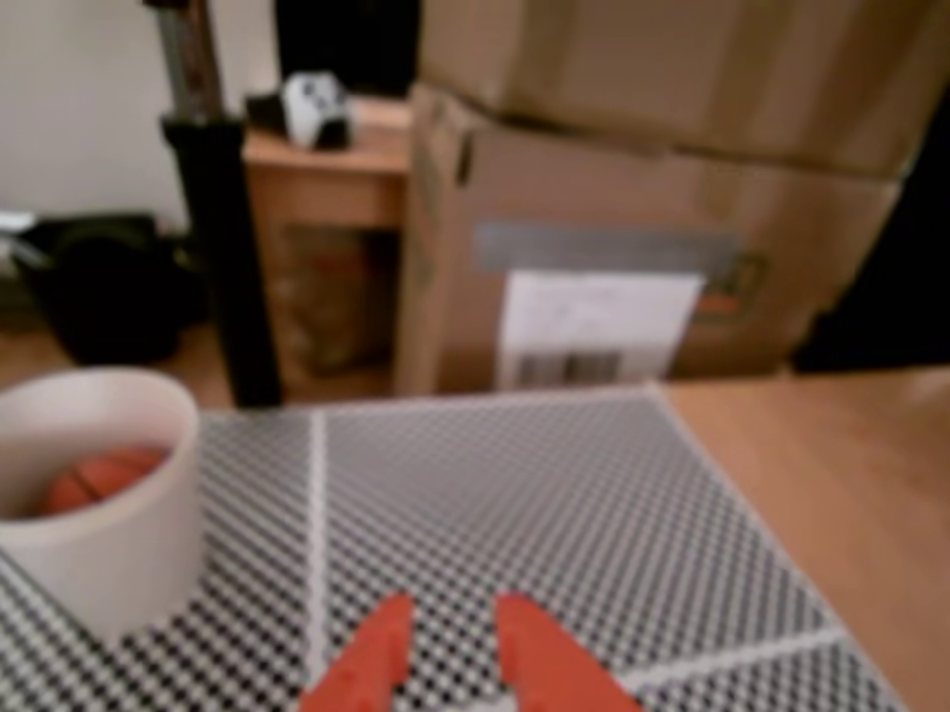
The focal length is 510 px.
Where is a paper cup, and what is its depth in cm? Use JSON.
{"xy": [116, 562], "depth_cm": 19.3}
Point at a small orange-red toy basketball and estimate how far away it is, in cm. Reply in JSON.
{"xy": [100, 475], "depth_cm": 21.5}
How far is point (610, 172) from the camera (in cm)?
41.6
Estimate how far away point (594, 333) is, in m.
0.52
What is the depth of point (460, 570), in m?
0.28
